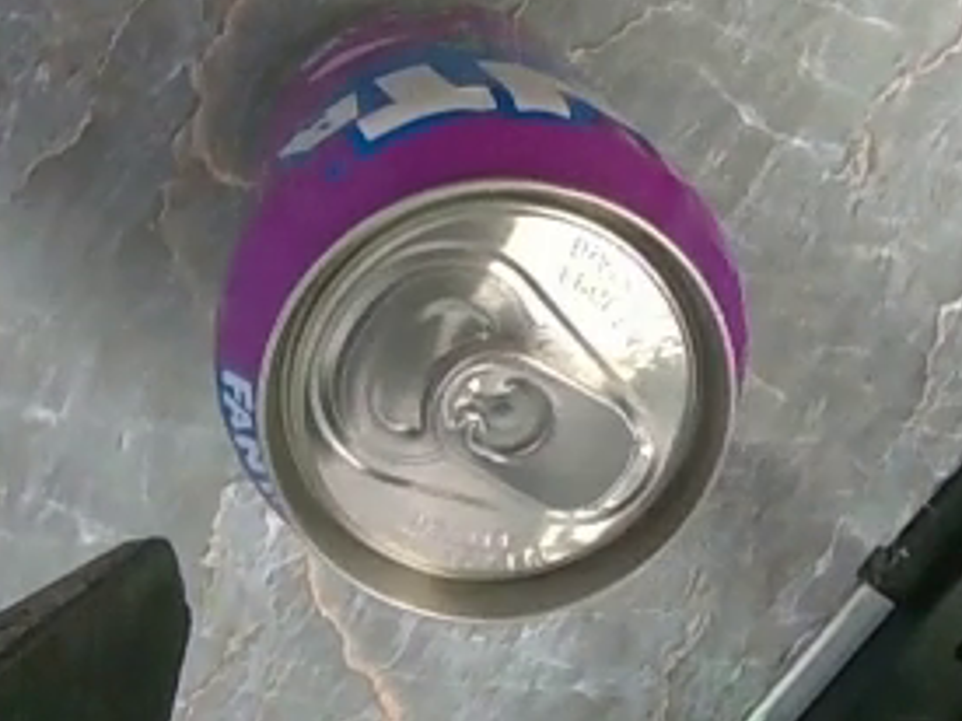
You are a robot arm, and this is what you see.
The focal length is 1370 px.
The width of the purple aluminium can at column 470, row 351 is 64 mm.
